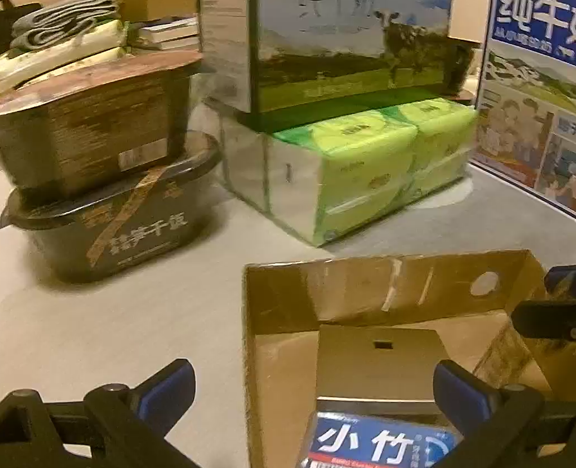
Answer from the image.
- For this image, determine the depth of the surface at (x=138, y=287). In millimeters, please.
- Estimated at 343 millimeters.
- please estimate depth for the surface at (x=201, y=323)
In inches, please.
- It's 12.2 inches away.
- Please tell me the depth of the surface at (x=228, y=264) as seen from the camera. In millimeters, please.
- 370 millimeters, roughly.
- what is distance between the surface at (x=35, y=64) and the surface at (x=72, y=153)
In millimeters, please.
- Straight line: 645 millimeters.
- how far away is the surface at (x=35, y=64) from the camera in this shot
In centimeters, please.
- It's 71.6 centimeters away.
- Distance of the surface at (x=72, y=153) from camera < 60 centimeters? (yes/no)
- Yes
